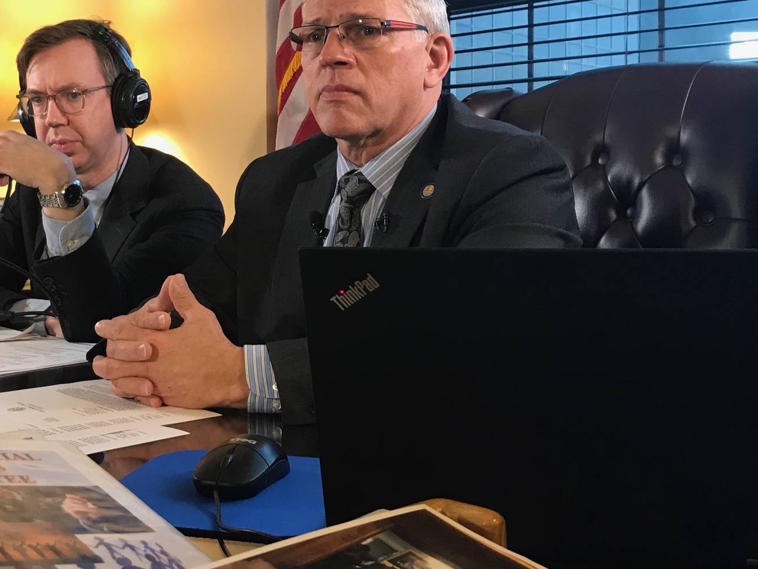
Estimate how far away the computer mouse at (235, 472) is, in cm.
73.4
